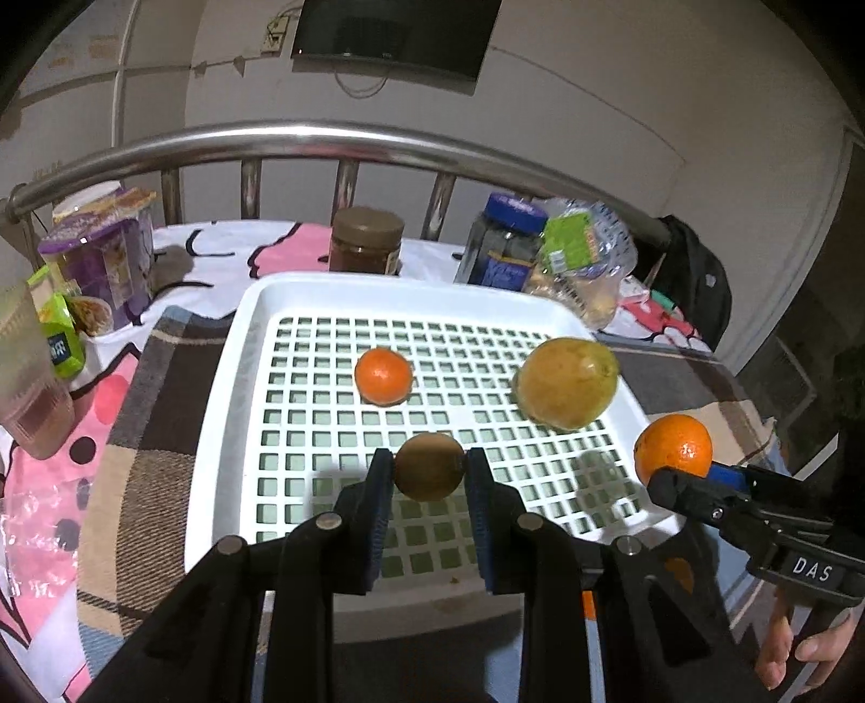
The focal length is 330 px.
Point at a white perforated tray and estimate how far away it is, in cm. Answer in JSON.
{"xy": [303, 302], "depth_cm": 26.0}
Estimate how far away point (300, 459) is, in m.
0.18
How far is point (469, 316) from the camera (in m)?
0.31
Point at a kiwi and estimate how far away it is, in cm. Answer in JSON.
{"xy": [430, 466], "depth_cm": 10.8}
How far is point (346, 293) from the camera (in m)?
0.27
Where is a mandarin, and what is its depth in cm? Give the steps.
Location: (384, 377)
Endpoints: (354, 373), (412, 382)
Size in the image = √((412 - 354)² + (382 - 373)²) = 59 px
Physical size ≈ 3.7 cm
Distance = focal length · physical size / size in the image = 330 · 3.7 / 59 = 20.7 cm
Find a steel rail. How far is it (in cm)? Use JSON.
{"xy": [334, 135], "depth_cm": 34.7}
